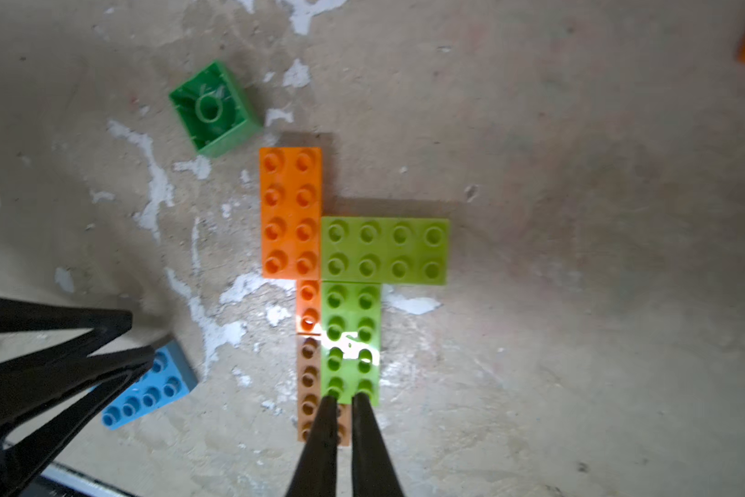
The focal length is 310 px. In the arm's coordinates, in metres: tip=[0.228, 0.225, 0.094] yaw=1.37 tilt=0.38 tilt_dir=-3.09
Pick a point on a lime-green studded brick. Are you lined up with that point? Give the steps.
Lime-green studded brick: pixel (350, 325)
Spot straight below the gripper: (355, 328)
Gap right in the image ≈ -0.002 m
Gap up in the image ≈ 0.002 m
Image right, in the arm's axes = (cos(yaw), sin(yaw)) = (cos(1.37), sin(1.37)) = (0.199, 0.980)
Image up, in the arm's axes = (-sin(yaw), cos(yaw)) = (-0.980, 0.199)
Move = gap right × image right + gap up × image up = -0.002 × (0.199, 0.980) + 0.002 × (-0.980, 0.199) = (-0.002, -0.002) m
Target = tip + move = (0.228, 0.225) + (-0.002, -0.002) = (0.226, 0.223) m
Distance to move = √((-0.002)² + (-0.002)²) = 0.003 m
Lined up (within 0.02 m)? 0.003 < 0.02, so yes
